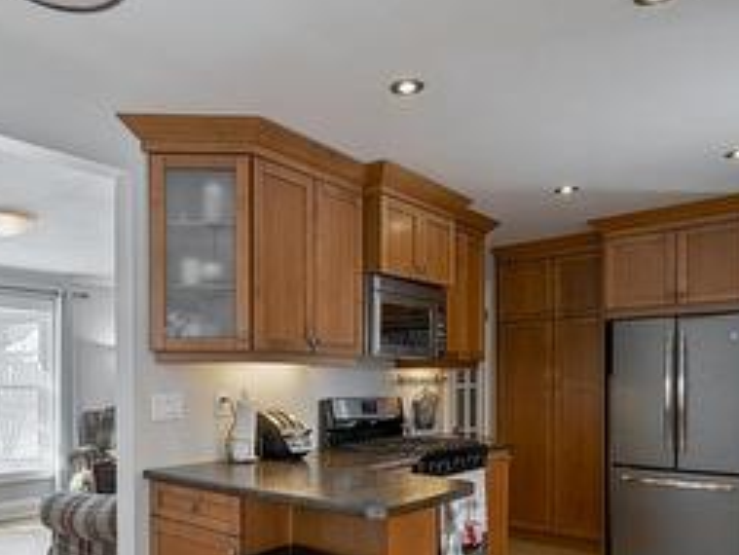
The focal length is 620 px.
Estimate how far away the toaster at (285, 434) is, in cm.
316.6
